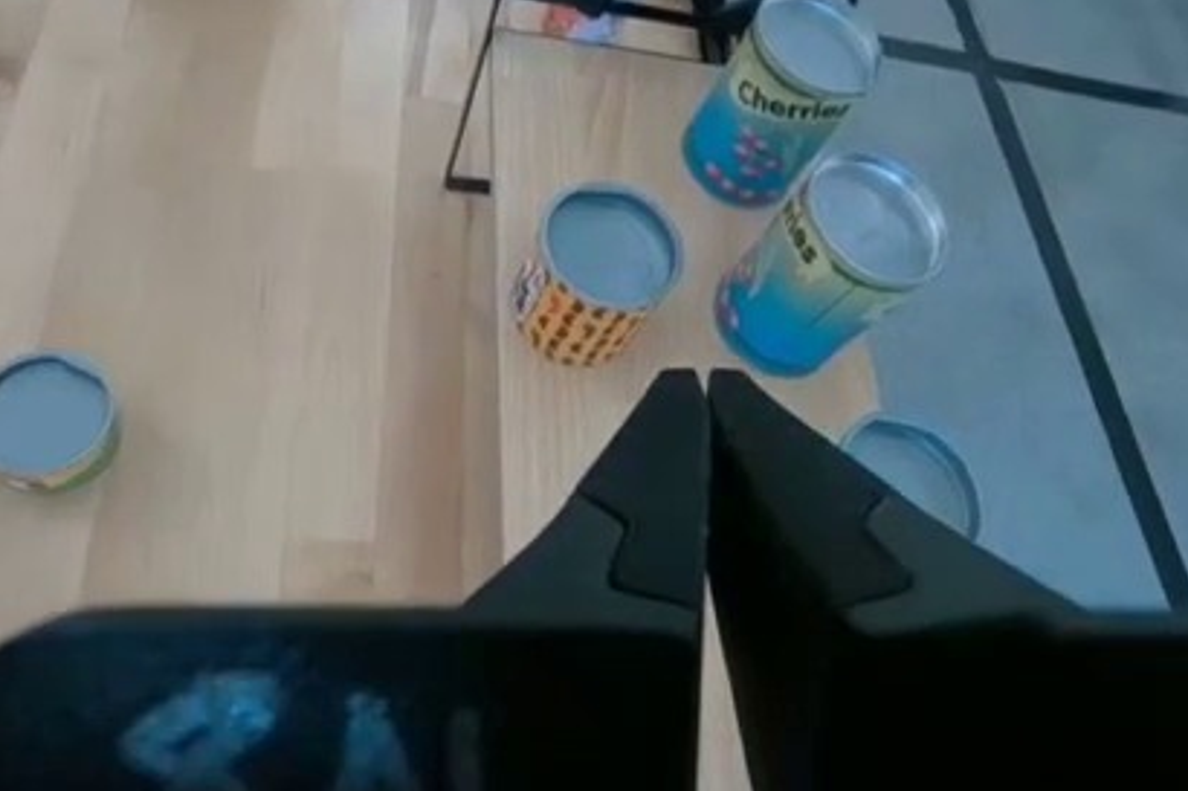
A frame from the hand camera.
[INFO] the tuna can @ (x=604, y=270) width: 57 millimeters.
[INFO] approx. length of the tuna can @ (x=604, y=270): 84 millimeters.
